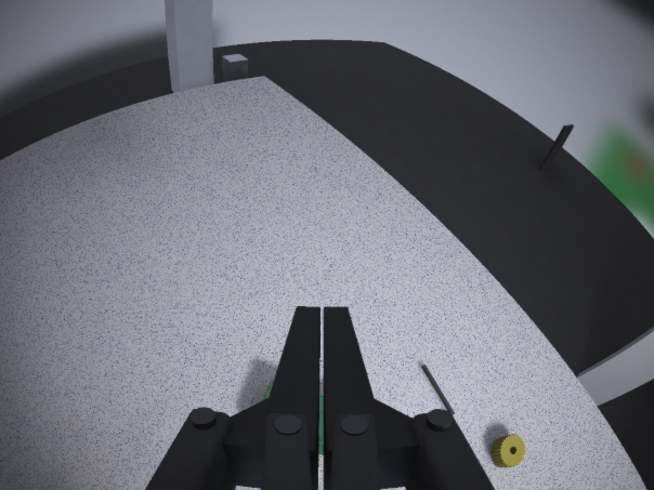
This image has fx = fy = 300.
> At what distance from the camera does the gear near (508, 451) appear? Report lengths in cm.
26.3 cm
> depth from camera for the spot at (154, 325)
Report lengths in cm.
33.5 cm
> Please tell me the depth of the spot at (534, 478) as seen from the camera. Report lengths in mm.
252 mm
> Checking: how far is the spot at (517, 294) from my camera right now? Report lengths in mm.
1384 mm
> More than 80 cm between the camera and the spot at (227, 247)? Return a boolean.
false
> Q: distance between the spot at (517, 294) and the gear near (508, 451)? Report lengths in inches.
54.0 in
